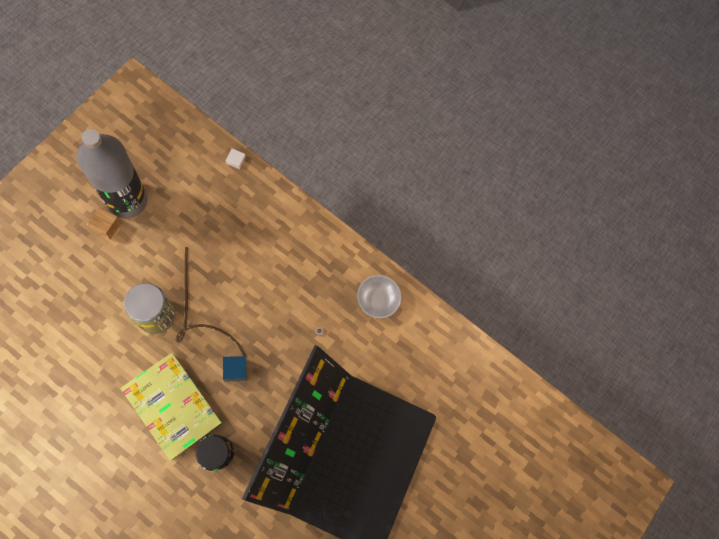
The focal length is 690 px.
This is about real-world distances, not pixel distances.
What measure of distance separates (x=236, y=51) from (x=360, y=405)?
1.62 meters

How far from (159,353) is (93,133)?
47.2 cm

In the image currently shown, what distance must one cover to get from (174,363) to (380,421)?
44.0 centimetres

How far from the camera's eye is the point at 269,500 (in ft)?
4.23

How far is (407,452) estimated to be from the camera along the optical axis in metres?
1.43

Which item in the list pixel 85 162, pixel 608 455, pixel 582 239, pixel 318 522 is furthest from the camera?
pixel 582 239

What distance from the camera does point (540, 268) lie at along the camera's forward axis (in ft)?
8.11

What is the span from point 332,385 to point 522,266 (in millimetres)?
1270

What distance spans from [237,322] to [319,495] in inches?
15.58

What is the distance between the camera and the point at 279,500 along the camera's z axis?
1.32m

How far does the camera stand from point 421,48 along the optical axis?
264.9 cm

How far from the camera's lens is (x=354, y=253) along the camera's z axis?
154.1 centimetres

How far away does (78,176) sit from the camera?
1.51m

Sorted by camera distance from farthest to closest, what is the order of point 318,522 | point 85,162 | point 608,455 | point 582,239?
point 582,239, point 608,455, point 318,522, point 85,162

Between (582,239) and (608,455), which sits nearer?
(608,455)

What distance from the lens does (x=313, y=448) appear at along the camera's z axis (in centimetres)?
139.0

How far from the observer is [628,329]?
8.044ft

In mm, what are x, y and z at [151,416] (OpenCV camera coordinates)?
(-414, 292, 1371)

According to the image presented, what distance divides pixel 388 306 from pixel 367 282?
0.07 m

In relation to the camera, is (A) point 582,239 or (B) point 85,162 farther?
(A) point 582,239

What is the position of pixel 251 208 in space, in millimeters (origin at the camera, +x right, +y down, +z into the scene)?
(-242, -136, 1540)

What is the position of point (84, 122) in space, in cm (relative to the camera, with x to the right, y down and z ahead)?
(-61.6, -33.0, 154.6)
